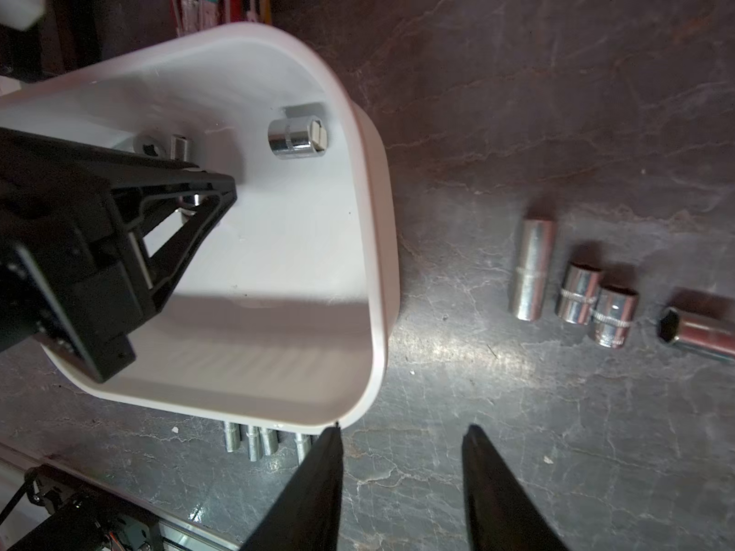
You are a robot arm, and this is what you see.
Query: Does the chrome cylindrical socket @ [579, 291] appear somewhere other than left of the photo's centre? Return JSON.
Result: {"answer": "yes"}
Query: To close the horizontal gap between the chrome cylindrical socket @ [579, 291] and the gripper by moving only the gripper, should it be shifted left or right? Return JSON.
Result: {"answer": "right"}
